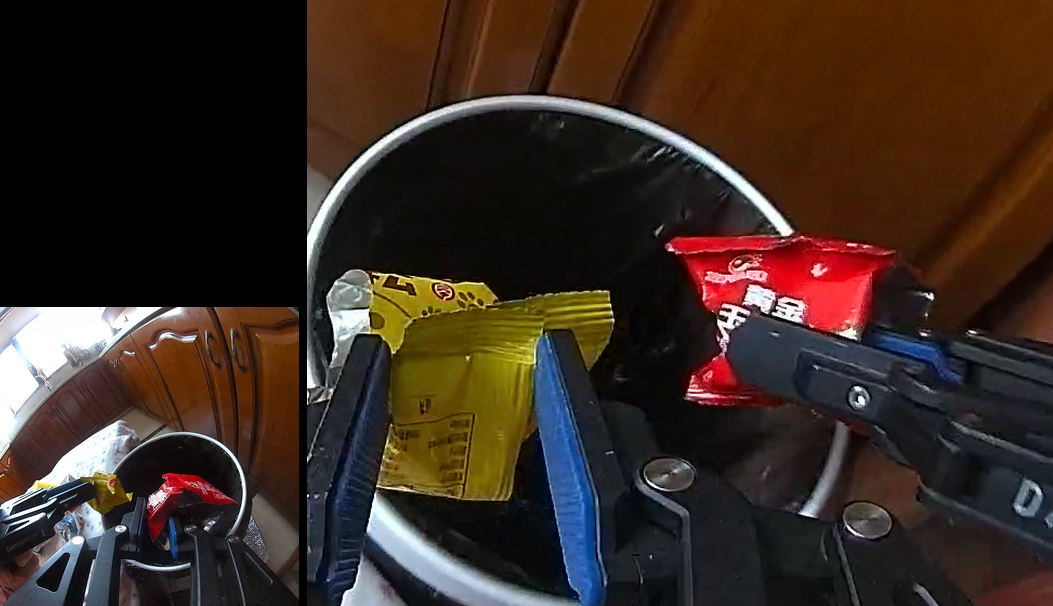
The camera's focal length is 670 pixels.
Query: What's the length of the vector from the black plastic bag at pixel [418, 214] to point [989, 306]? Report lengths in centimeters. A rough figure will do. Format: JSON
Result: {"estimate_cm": 54}
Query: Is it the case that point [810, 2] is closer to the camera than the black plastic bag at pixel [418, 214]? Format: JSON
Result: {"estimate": false}
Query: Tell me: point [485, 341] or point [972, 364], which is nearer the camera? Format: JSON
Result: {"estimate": "point [485, 341]"}
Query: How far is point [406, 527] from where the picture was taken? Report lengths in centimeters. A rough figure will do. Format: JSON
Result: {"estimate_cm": 15}
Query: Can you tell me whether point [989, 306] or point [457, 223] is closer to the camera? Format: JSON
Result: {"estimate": "point [457, 223]"}
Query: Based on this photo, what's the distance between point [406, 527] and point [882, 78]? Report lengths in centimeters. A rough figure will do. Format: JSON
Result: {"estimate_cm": 43}
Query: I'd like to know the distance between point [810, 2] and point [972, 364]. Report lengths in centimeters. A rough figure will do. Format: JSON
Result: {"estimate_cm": 32}
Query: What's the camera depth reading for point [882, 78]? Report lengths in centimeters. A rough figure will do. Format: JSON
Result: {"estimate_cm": 46}
